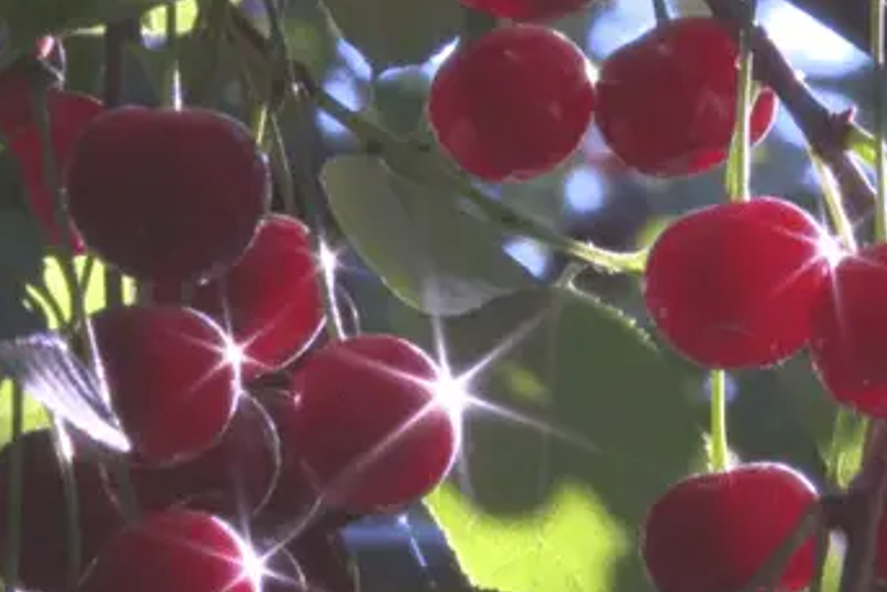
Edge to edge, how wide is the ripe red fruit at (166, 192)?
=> approximately 2.0 cm
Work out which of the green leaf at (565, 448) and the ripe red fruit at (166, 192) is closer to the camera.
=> the ripe red fruit
